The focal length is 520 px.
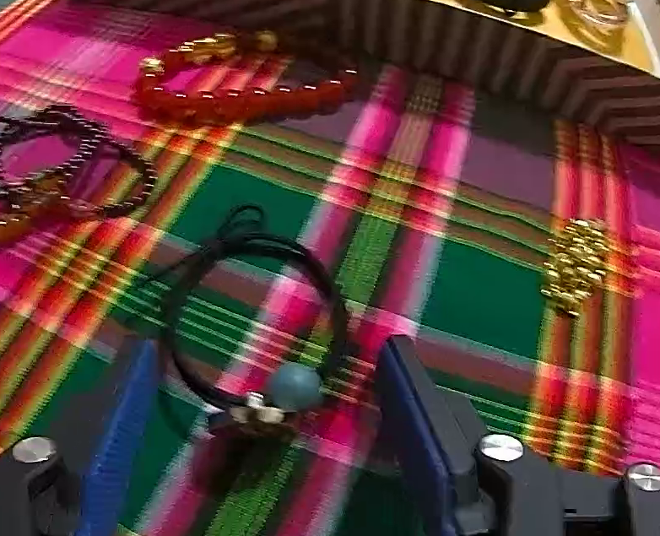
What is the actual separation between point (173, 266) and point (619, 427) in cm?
13.5

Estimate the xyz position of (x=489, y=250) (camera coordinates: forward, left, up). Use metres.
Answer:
(0.155, -0.049, 0.005)

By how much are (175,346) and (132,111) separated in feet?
0.318

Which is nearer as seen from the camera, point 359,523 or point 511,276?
point 359,523

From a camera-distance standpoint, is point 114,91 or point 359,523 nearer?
point 359,523

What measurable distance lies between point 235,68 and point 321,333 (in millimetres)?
119

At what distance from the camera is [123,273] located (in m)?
0.138

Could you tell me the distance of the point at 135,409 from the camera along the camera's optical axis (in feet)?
0.317

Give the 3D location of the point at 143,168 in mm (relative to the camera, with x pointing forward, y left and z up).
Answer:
(159, 60, 32)

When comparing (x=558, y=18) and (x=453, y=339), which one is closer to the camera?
(x=453, y=339)

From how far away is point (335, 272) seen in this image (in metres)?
0.146

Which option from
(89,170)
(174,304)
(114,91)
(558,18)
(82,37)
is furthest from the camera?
(558,18)

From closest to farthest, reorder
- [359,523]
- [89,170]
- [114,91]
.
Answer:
[359,523], [89,170], [114,91]

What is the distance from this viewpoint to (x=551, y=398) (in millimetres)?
129

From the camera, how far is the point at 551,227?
0.534 feet

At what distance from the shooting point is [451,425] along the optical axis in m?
0.091

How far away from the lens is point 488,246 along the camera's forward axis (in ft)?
0.511

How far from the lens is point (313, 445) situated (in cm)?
11.8

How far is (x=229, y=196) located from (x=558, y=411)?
11.5 cm

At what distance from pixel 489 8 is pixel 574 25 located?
5.3 centimetres

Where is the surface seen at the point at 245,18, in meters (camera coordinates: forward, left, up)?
(0.205, 0.035, 0.108)

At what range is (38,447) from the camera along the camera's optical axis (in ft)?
0.235
